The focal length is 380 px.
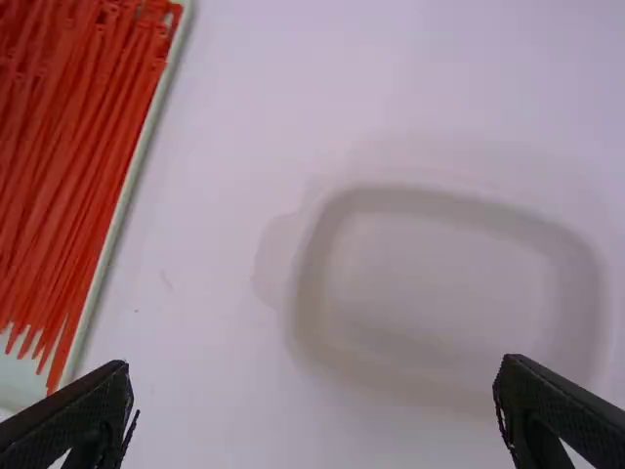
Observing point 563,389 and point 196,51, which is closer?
point 563,389

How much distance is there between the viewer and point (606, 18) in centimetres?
29.1

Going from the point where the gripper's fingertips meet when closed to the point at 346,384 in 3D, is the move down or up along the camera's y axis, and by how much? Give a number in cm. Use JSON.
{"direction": "down", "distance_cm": 6.8}

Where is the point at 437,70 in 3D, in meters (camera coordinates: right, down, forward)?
(0.098, -0.132, 0.299)

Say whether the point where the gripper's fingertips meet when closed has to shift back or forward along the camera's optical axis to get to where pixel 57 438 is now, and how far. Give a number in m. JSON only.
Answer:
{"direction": "back", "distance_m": 0.027}

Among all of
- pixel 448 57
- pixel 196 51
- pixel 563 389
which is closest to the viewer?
pixel 563 389

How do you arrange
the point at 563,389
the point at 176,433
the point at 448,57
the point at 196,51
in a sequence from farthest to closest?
the point at 196,51 → the point at 448,57 → the point at 176,433 → the point at 563,389

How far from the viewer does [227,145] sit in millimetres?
309

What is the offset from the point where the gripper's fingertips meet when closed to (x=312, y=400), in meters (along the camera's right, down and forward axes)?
(-0.001, 0.079, 0.175)

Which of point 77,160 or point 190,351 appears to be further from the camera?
point 77,160

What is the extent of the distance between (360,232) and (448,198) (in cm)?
6.9

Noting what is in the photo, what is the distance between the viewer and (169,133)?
31.6 centimetres

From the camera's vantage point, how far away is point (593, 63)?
0.940 ft

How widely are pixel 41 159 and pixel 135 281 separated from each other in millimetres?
133

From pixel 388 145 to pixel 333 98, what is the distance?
0.193 ft

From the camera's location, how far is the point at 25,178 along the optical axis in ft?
1.03

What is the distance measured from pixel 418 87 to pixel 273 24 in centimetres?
13.4

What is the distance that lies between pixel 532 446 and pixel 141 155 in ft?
1.04

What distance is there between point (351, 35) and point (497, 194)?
173mm

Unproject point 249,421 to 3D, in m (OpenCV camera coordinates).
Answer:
(-0.046, 0.131, 0.273)

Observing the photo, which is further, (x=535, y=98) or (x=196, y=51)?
(x=196, y=51)

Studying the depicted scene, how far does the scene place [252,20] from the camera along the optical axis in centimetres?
32.5

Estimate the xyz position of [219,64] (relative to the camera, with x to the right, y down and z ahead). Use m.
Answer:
(-0.080, -0.147, 0.322)

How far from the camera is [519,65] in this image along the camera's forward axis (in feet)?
0.96

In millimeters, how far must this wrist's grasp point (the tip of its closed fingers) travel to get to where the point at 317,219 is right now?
164

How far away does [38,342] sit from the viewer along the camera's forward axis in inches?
11.62

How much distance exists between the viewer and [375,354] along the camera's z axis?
269mm
